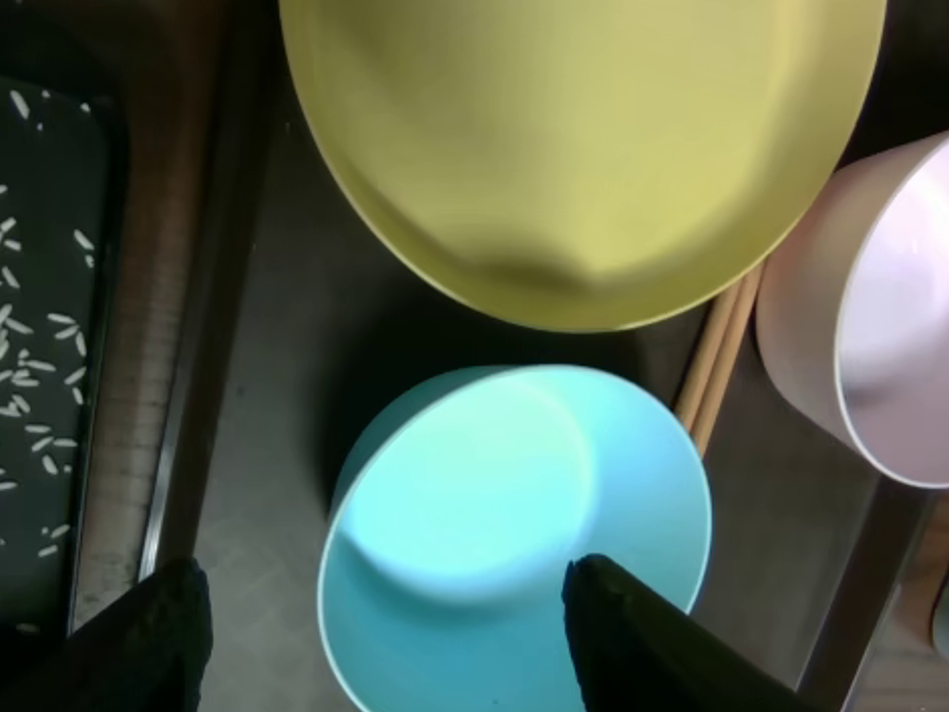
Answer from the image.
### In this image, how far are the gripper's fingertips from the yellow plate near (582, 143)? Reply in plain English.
The yellow plate is located 16.4 centimetres from the end effector's fingertips.

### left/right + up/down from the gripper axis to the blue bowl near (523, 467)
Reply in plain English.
The in-plane displacement from the gripper axis to the blue bowl near (523, 467) amounts to 4.9 centimetres right and 6.1 centimetres down.

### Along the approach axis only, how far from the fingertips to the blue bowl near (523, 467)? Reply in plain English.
Ignoring sideways offset, the blue bowl is ahead of the fingertips along the tool axis by 11.6 centimetres.

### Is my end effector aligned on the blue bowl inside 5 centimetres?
No.

